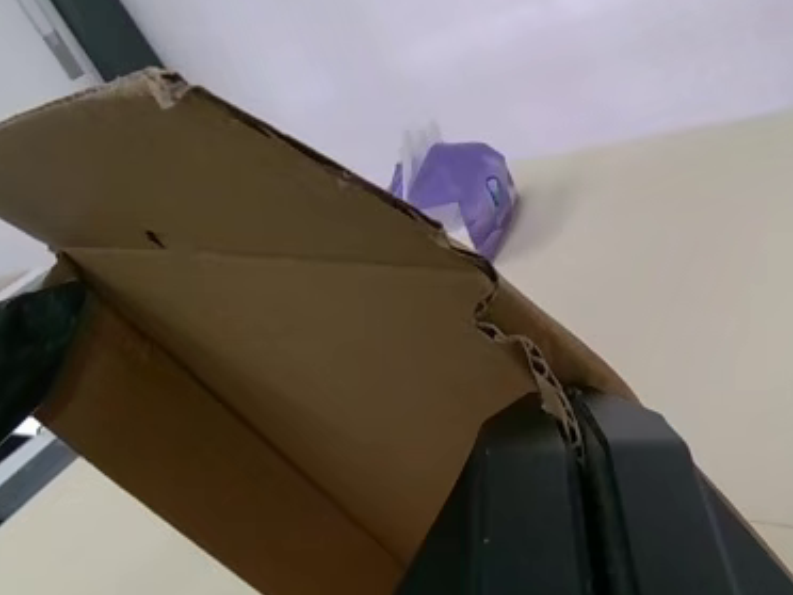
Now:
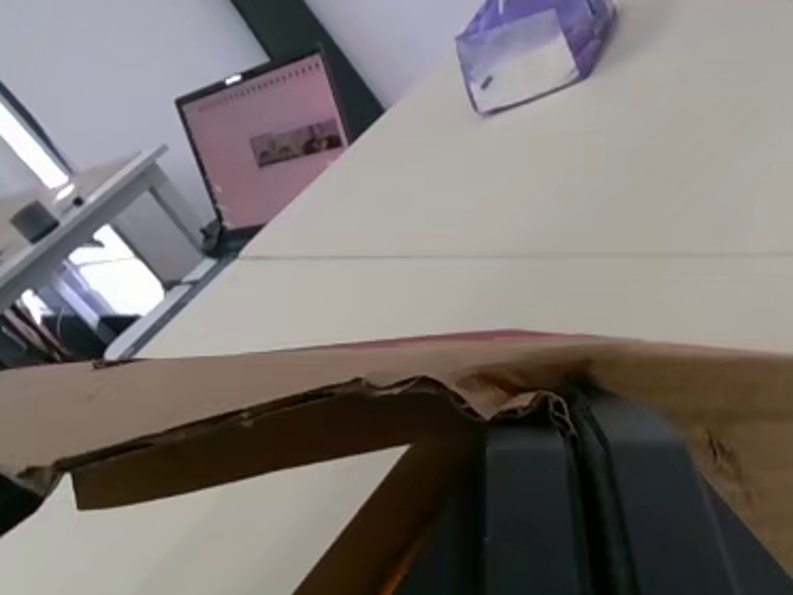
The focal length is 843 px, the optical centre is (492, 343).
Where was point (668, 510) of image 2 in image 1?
on the gripper
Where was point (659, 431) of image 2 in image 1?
on the gripper
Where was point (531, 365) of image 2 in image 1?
on the gripper
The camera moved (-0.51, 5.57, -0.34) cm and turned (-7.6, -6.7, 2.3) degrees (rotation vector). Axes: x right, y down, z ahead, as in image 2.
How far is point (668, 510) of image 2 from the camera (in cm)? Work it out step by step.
Match in image 1: it moves with the camera, so can't triangulate
Depth by eye ≈ 6.8 cm
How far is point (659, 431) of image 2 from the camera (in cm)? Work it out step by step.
Match in image 1: it moves with the camera, so can't triangulate
Depth by eye ≈ 7.8 cm
